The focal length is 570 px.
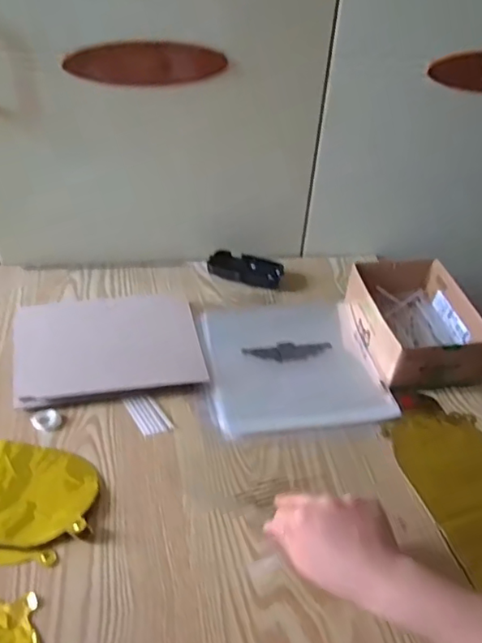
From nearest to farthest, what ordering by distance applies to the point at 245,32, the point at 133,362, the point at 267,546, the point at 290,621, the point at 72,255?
the point at 290,621 < the point at 267,546 < the point at 133,362 < the point at 245,32 < the point at 72,255

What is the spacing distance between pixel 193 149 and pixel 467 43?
55.9 cm

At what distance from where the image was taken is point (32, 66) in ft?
2.300

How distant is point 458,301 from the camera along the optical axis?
2.518 feet

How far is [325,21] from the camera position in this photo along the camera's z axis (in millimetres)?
745

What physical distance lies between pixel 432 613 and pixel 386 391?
0.338 metres

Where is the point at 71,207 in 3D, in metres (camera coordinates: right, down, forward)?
(-0.235, -0.153, 0.799)

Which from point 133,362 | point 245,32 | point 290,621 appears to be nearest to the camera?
point 290,621

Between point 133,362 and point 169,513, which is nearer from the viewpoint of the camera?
point 169,513

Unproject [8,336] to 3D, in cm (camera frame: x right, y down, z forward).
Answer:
(-29.3, 2.2, 71.2)

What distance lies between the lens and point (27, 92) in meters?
0.713

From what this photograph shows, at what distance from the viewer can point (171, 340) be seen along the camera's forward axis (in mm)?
716

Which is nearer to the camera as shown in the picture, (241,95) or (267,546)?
(267,546)

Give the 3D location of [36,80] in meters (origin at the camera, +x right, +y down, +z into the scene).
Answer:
(-0.245, -0.284, 0.710)

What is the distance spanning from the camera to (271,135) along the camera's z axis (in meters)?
0.830

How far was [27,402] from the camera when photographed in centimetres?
62.6

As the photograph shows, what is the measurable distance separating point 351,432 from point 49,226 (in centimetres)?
50.1

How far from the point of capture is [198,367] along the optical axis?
2.250ft

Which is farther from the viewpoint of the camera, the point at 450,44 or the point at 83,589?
the point at 450,44

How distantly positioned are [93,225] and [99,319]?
0.161 m

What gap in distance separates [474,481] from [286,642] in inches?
10.44

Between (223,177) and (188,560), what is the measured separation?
0.548 metres

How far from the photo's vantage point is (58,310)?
0.756 metres
